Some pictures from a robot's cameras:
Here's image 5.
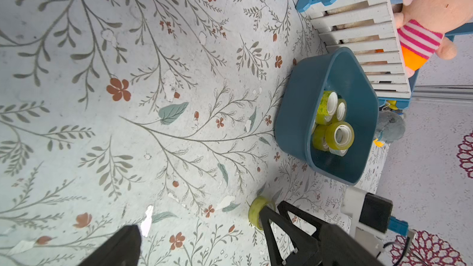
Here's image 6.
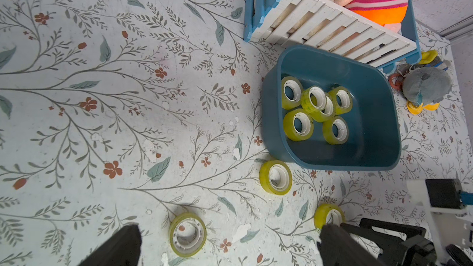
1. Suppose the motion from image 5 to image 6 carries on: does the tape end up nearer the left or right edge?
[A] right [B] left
[B] left
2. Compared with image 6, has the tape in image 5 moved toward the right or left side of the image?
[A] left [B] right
[B] right
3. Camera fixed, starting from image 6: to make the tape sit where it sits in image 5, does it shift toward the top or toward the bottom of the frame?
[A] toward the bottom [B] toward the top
[B] toward the top
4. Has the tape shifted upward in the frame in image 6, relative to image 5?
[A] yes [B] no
[B] no
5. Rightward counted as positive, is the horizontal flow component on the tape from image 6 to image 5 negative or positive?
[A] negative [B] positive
[B] positive
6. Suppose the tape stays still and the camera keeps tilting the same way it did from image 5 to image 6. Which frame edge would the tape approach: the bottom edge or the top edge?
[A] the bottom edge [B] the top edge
[A] the bottom edge
